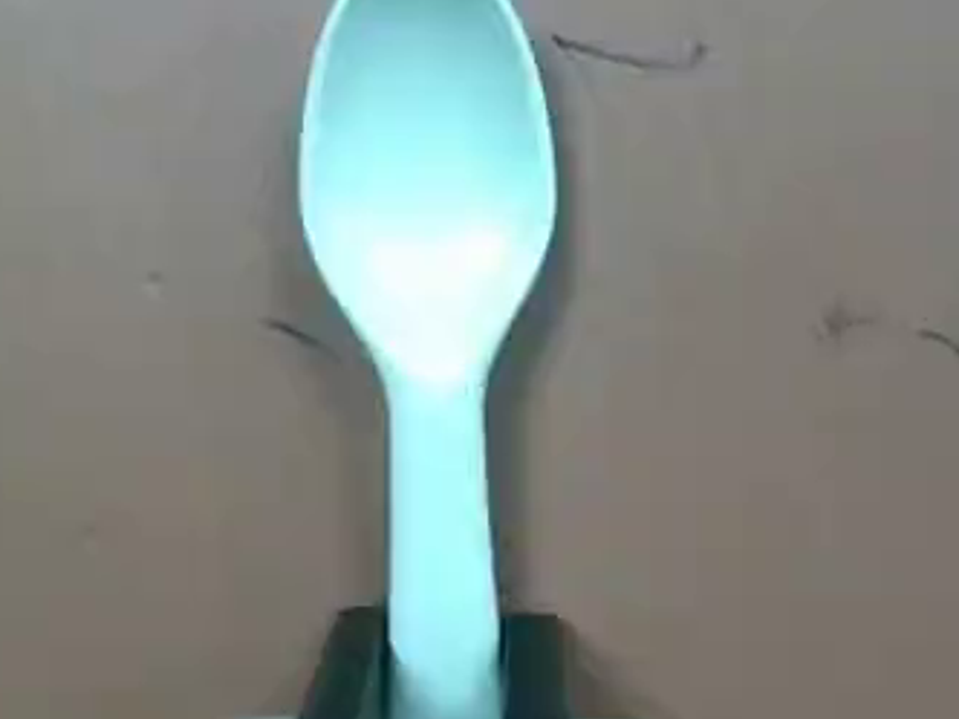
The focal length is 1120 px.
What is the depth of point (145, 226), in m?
0.154
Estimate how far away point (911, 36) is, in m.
0.150
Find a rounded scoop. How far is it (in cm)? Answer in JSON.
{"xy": [426, 140], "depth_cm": 15.0}
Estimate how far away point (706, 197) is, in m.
0.152
